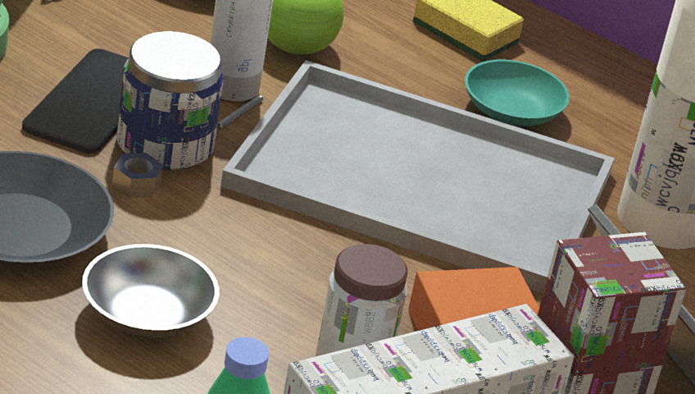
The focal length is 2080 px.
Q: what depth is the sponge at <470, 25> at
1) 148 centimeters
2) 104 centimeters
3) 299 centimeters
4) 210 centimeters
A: 4
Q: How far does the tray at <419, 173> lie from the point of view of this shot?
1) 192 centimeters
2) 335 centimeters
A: 1
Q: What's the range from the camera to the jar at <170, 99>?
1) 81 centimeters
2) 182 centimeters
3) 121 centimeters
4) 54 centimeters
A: 2
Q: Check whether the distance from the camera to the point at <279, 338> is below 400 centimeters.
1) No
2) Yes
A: 2
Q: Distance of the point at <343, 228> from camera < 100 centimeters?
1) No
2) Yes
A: 1
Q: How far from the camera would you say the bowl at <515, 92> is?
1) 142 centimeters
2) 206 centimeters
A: 2
